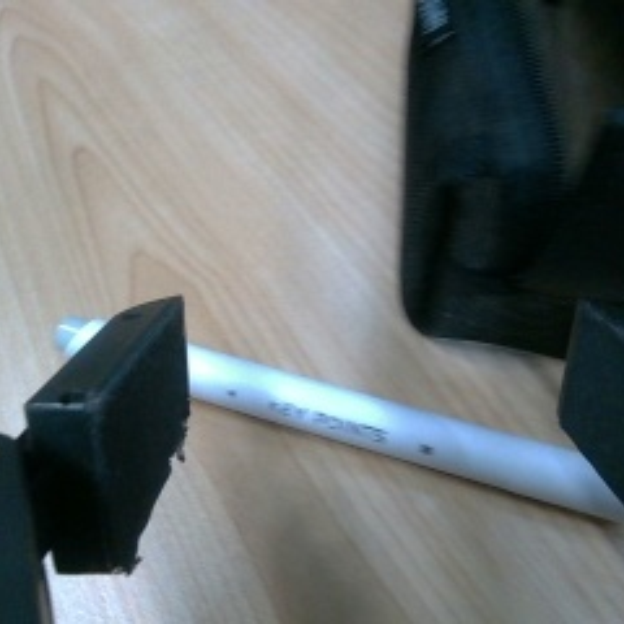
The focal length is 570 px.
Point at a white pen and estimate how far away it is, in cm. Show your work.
Pixel: (536, 469)
Edge pixels: (400, 459), (414, 409)
Size in pixels = √((414 − 400)² + (459 − 409)²) = 52 px
Physical size ≈ 1.2 cm
Distance = focal length × physical size / size in pixels = 570 × 1.2 / 52 = 13.2 cm
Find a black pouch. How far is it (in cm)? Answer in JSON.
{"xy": [581, 188], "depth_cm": 8.8}
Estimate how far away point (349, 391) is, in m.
0.138
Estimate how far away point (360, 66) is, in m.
0.231
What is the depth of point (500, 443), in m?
0.129
